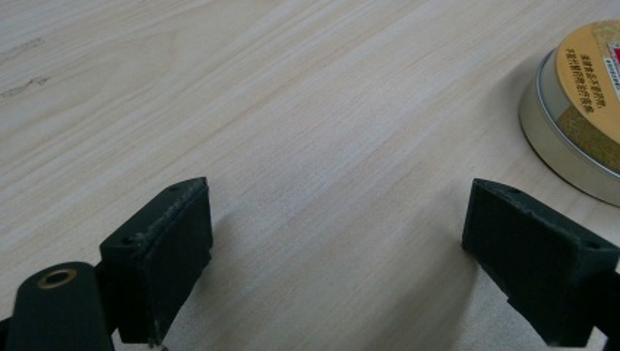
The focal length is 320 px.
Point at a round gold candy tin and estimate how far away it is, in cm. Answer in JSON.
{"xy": [569, 108], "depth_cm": 10.0}
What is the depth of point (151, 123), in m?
0.126
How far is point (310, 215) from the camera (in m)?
0.108
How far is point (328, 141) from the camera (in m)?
0.122
